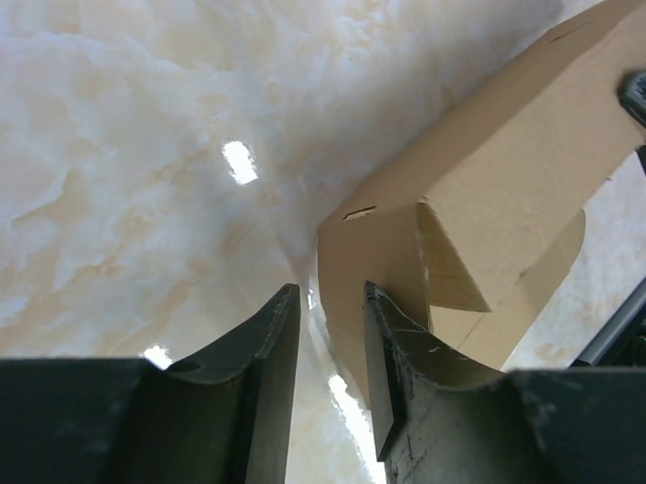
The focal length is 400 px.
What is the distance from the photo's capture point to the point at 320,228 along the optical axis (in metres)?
0.201

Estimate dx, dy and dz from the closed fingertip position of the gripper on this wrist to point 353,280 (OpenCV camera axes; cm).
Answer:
(1.0, -0.3, 2.0)

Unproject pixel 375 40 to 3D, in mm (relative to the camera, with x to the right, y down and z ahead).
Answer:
(26, -109, 212)

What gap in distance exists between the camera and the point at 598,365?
394 mm

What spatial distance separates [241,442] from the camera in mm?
61

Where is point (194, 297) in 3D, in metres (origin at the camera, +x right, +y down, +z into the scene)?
(-0.060, 0.025, 0.175)

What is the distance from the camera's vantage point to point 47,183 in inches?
5.59

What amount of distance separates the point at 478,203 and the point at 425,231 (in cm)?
2.2

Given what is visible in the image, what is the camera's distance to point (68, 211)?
0.146 metres

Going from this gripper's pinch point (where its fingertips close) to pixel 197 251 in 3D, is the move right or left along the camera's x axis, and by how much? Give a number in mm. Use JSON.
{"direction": "left", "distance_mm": 59}

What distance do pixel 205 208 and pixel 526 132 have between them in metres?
0.133

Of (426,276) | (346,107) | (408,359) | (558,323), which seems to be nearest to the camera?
(408,359)

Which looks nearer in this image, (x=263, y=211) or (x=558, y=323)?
(x=263, y=211)

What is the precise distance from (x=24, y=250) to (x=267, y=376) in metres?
0.120

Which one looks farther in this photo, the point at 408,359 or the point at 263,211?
the point at 263,211

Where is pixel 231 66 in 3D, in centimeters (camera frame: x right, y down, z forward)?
(-4.2, -7.8, 17.3)

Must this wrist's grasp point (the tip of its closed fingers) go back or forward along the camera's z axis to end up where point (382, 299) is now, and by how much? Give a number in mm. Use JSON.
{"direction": "back", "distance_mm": 27}

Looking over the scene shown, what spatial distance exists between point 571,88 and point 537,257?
2.84 inches

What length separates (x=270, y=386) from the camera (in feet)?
0.250

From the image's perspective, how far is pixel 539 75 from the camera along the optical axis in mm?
175

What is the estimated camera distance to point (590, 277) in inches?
14.82

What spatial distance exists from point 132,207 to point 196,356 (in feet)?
0.327

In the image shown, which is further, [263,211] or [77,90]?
[263,211]

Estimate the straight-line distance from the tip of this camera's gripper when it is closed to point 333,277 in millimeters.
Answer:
40

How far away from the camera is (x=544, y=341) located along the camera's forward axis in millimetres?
343

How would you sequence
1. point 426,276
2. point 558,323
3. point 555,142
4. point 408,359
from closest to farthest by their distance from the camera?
point 408,359 → point 426,276 → point 555,142 → point 558,323

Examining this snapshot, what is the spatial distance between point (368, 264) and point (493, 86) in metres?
0.143
